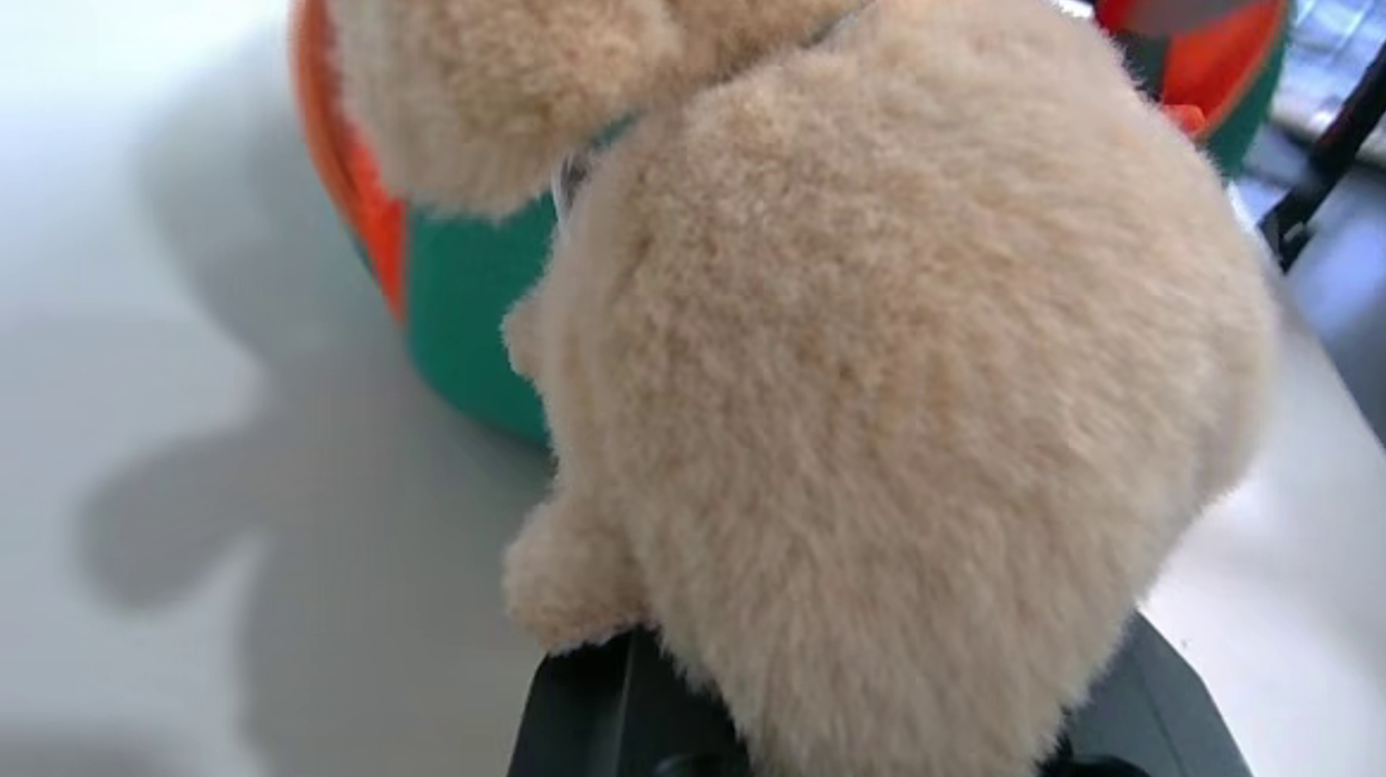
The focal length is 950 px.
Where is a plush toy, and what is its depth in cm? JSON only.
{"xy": [893, 332], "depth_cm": 5.9}
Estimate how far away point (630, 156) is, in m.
0.069
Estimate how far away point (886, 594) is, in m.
0.058
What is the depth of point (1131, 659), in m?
0.068
